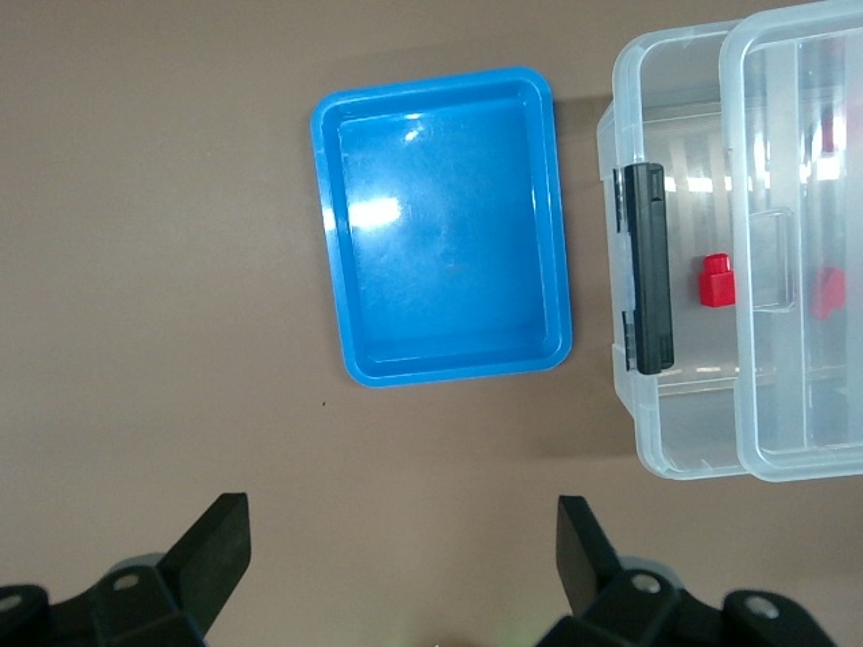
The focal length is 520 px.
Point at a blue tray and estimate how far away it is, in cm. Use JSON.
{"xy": [438, 181], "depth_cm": 60.1}
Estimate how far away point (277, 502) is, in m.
0.669
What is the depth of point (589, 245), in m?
0.606
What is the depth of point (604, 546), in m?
0.120
